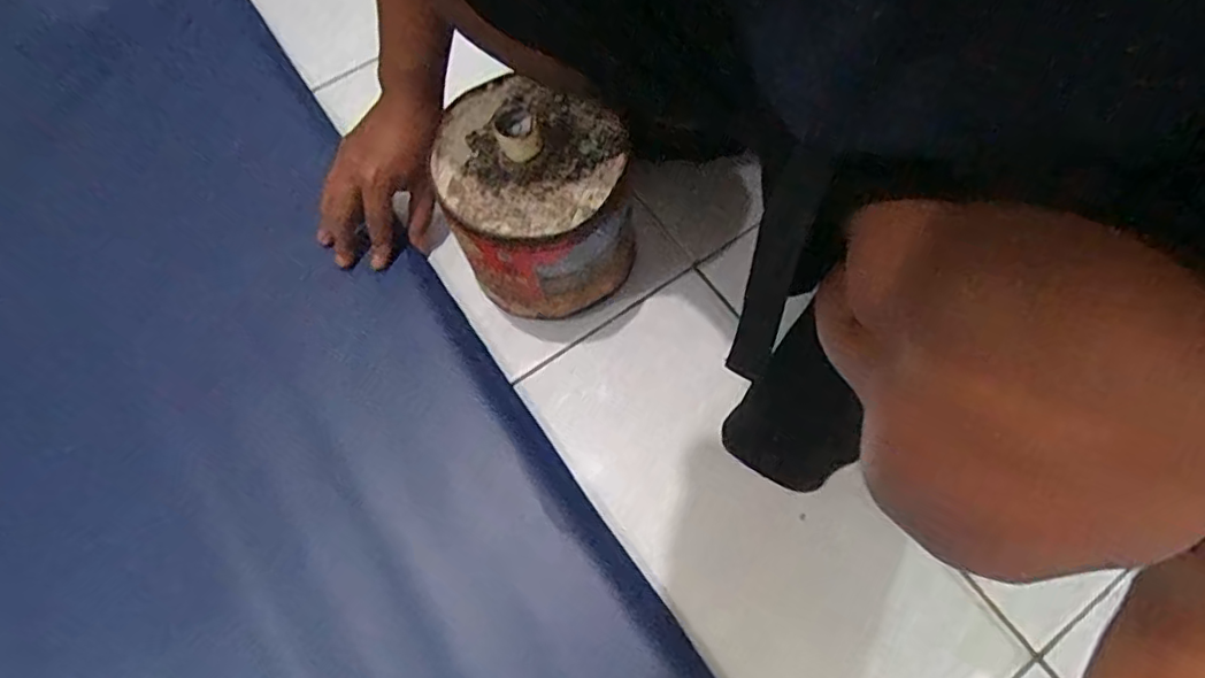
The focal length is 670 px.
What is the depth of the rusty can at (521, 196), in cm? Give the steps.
Edge pixels: (523, 75), (524, 319)
Actual size ≈ 19.9 cm
Size in pixels = √((524 − 523)² + (319 − 75)²) = 244 px
Depth = focal length × actual size ÷ size in pixels = 670 × 19.9 ÷ 244 = 54.6 cm
